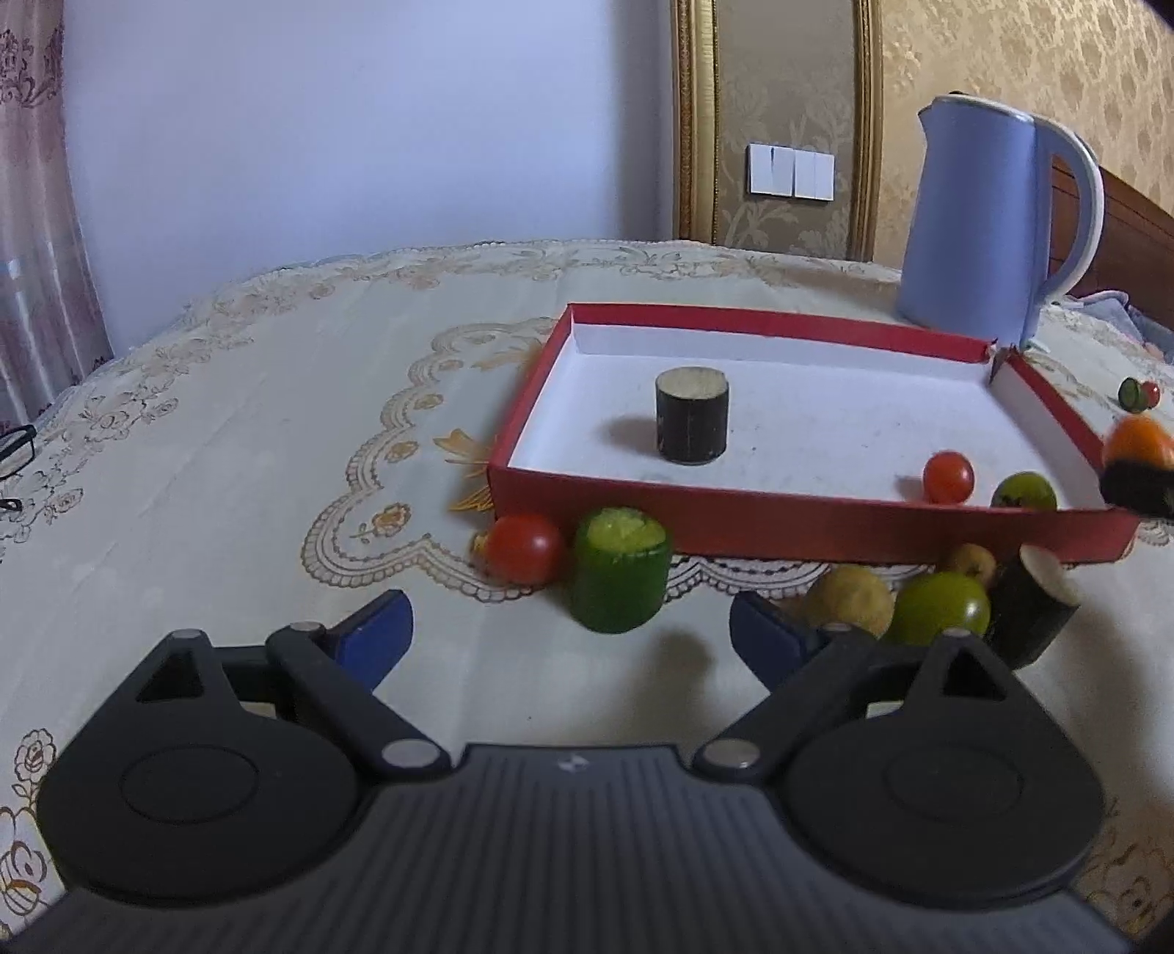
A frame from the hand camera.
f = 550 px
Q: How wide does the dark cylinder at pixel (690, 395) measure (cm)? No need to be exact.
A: 3 centimetres.
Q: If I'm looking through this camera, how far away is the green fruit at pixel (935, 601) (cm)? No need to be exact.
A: 14 centimetres.
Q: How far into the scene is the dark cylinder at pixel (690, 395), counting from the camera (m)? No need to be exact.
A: 0.23 metres.
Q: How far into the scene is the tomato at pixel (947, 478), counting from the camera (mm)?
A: 203 millimetres.
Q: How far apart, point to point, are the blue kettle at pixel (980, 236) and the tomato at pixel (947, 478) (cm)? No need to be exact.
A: 30 centimetres.
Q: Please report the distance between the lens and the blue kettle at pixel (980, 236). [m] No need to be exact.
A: 0.34 metres.
